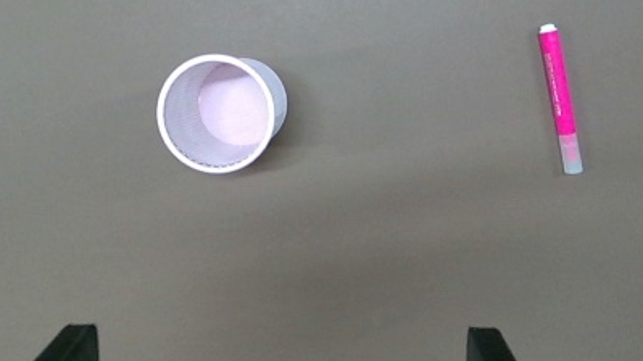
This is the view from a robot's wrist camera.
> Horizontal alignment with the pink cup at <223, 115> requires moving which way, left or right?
Left.
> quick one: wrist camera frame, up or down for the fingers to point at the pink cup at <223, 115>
Up.
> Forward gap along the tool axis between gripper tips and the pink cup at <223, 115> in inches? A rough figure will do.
15 inches.
